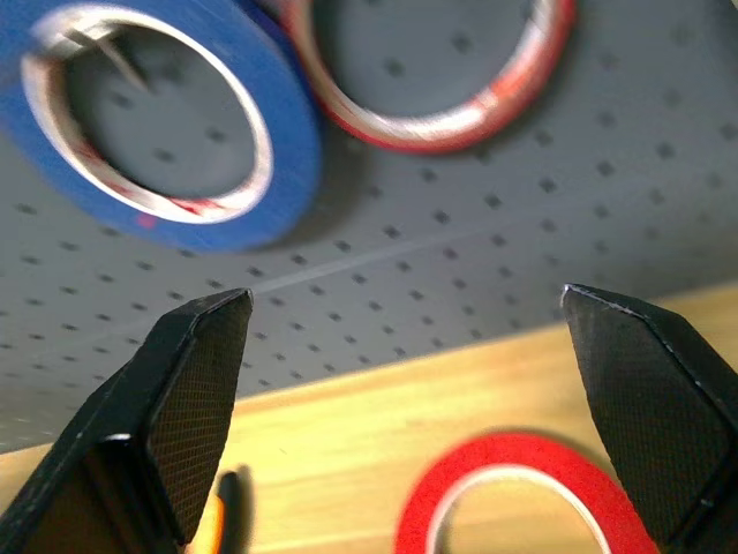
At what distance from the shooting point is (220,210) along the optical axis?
197 millimetres

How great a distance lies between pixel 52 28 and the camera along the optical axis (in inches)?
5.52

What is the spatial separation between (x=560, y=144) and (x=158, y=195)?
0.582ft

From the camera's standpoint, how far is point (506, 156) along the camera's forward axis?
20.0cm

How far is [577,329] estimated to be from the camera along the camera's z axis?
0.097 m

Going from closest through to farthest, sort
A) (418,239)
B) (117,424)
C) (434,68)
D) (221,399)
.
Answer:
(117,424) < (221,399) < (434,68) < (418,239)

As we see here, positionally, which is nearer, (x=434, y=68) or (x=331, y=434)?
(x=434, y=68)

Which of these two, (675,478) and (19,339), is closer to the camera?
(675,478)

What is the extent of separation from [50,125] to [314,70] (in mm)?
97

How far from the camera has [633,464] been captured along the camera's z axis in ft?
0.249

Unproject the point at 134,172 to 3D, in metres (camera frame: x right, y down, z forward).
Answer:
(-0.095, -0.044, 0.191)

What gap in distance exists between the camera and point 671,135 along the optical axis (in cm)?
19.8

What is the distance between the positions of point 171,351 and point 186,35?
4.52 inches

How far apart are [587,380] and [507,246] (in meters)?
0.161

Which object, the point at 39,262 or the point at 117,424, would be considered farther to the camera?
the point at 39,262

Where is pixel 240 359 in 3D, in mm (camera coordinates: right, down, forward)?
(-25, 17, 95)

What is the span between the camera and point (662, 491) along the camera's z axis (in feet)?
0.226

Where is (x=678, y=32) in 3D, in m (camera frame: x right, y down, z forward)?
(0.115, -0.088, 0.163)

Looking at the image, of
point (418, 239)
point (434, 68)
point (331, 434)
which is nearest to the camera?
point (434, 68)

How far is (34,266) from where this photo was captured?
23.9 cm

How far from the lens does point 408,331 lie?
29.1 centimetres

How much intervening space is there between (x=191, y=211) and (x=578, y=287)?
0.523 feet

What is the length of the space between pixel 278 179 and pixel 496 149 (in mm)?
94
